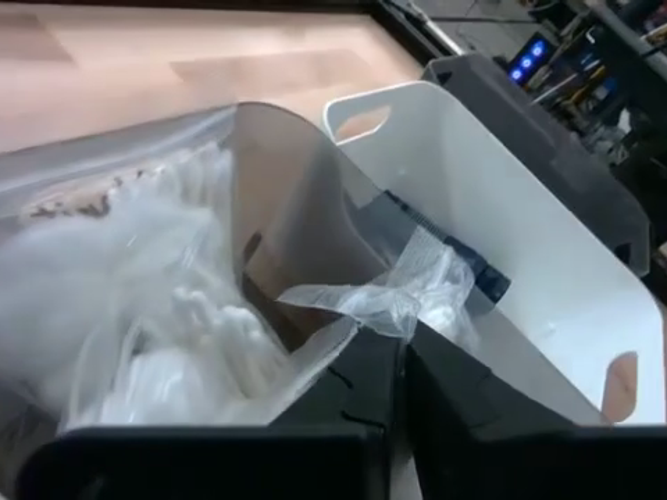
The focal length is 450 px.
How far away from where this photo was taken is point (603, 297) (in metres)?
0.27

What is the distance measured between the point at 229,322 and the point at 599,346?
0.23m

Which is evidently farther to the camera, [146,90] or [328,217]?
[146,90]

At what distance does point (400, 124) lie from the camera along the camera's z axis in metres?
0.28

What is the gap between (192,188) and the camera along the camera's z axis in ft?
0.47

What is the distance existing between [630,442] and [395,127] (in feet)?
0.86

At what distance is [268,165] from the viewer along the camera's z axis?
17.7cm

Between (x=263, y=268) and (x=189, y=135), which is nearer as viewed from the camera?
(x=189, y=135)

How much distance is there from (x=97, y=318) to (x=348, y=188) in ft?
0.32

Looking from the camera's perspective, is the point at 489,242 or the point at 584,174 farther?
the point at 584,174

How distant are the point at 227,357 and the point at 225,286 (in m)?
0.02

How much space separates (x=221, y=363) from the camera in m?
0.13

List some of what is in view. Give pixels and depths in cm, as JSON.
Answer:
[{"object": "white crinkly packet", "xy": [142, 320], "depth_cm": 12.4}]

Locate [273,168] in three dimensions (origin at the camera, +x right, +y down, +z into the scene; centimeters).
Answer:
(-2.3, -3.2, 17.8)

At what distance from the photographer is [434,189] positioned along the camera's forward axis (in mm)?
304

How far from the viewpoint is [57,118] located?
0.726 ft

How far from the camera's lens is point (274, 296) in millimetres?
212

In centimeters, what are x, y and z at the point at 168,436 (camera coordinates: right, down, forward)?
(-1.3, 1.5, 3.5)
